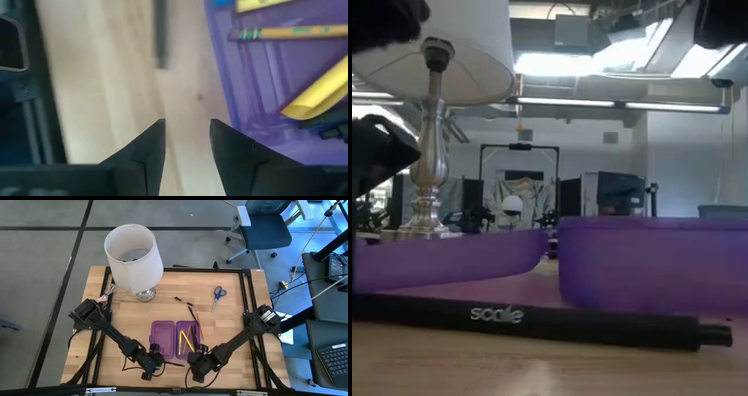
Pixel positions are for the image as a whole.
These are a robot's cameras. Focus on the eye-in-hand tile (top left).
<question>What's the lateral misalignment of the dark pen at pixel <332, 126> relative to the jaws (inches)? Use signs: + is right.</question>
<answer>3.5</answer>
